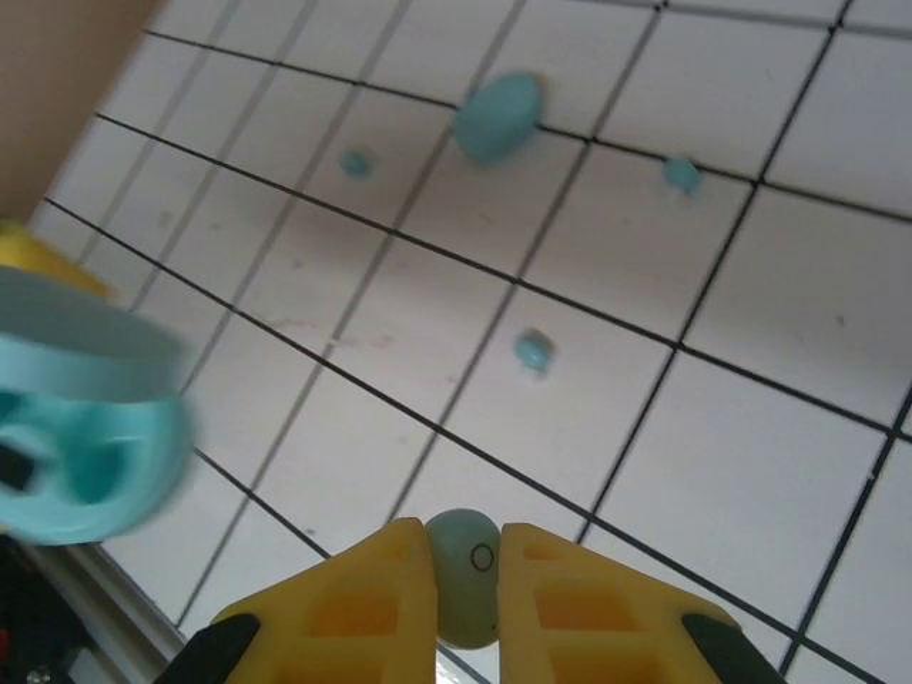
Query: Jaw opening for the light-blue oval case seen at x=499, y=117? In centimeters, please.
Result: Around 6.2 centimeters.
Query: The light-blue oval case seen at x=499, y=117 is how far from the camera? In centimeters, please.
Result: Around 35.0 centimeters.
